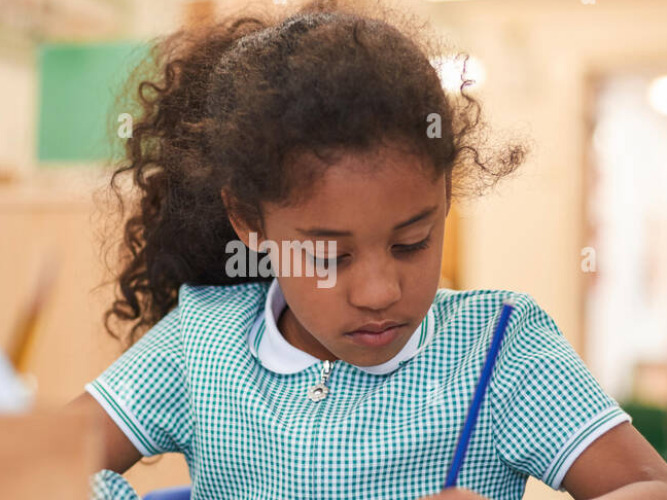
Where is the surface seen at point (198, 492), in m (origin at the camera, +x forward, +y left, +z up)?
(1.29, 0.14, -0.25)

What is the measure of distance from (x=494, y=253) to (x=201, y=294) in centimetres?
558

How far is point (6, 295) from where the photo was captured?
9.19 feet

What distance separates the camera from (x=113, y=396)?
1258 millimetres

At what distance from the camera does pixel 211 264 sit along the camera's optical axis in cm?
146

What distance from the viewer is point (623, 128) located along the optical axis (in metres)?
9.25

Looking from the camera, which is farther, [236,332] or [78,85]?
[78,85]

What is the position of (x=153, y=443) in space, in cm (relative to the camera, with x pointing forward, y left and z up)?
(127, 18, -20)

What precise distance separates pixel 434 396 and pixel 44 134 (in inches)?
73.8

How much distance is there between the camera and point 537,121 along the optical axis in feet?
21.6

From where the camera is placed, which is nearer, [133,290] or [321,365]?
[321,365]

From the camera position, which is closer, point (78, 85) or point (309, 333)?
point (309, 333)

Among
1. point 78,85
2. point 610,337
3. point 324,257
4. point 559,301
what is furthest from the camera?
point 610,337

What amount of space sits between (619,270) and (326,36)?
798cm

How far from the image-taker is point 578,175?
21.5 ft

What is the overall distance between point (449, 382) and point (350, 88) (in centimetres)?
30

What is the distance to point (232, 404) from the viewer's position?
124 centimetres

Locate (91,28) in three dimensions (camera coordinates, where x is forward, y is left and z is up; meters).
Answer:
(2.90, 0.56, 0.51)

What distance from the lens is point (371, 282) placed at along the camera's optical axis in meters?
1.10

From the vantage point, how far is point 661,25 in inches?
251

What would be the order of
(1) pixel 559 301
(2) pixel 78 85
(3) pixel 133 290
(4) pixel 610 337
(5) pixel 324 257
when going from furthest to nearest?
(4) pixel 610 337
(1) pixel 559 301
(2) pixel 78 85
(3) pixel 133 290
(5) pixel 324 257

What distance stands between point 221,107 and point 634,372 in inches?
278

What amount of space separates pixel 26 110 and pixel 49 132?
0.08m
